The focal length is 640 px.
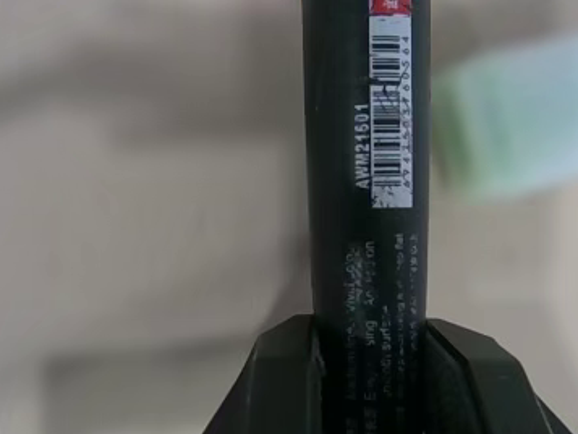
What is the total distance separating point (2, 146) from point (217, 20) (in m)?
0.037

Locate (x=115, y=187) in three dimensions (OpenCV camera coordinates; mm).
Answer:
(-26, -4, 98)

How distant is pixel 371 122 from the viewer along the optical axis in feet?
0.288

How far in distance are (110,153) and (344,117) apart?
0.036m

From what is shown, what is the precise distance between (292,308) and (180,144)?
0.031 metres

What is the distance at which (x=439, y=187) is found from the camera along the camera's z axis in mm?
106

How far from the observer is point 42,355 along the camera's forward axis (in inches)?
3.79

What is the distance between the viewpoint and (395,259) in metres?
0.089

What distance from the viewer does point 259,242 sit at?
103 millimetres

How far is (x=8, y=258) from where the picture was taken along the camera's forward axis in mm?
95

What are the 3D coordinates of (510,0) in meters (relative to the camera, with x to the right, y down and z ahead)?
(0.038, -0.036, 0.109)

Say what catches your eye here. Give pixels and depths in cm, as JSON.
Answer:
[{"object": "red marker", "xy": [365, 221], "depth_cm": 8.8}]

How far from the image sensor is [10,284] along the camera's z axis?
9.5 cm

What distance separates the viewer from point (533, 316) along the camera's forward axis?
4.33 inches

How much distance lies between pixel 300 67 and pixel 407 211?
31 mm
